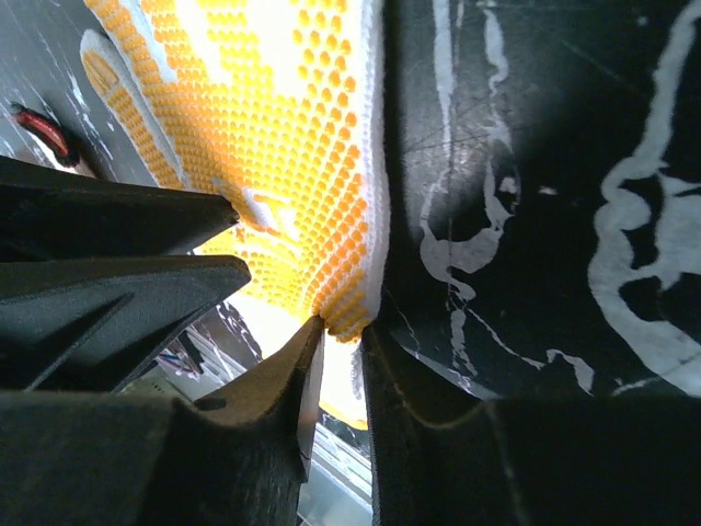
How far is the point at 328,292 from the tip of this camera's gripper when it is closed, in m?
0.019

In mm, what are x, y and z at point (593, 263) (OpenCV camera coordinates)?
(44, -1, 78)

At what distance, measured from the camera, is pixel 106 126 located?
0.213 metres

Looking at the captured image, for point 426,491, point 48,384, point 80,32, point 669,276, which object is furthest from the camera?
point 80,32

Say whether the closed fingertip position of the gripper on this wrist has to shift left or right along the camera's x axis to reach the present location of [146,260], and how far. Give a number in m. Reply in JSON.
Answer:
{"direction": "left", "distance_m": 0.059}

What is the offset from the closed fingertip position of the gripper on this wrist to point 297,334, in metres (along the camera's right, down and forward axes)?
(-0.012, -0.001, -0.031)

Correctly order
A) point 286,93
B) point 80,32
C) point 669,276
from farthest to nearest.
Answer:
point 80,32, point 286,93, point 669,276

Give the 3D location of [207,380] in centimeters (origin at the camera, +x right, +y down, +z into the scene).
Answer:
(-16.8, 13.2, 50.0)

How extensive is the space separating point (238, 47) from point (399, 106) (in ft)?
0.141

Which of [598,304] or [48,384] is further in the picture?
[48,384]

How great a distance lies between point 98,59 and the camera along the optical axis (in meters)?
0.157

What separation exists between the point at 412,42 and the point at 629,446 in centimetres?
7.0

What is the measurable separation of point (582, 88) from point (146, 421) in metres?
0.069

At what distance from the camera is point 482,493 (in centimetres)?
3.0

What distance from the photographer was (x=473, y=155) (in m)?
0.081

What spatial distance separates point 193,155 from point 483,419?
0.468ft

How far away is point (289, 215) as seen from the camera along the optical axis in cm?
12.9

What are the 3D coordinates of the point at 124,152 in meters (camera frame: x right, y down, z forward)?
(-0.117, -0.059, 0.219)

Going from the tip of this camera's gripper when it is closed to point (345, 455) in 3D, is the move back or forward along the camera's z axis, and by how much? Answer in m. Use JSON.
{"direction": "forward", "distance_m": 0.141}

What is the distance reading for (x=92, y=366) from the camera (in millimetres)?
147

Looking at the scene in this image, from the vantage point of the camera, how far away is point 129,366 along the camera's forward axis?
14.7 cm

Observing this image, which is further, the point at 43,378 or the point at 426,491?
the point at 43,378

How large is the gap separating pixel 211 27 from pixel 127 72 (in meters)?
0.065

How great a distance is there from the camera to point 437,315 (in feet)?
0.396

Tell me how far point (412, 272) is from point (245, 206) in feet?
0.213

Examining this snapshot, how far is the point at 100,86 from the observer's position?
0.168m

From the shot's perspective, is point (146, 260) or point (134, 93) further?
point (134, 93)
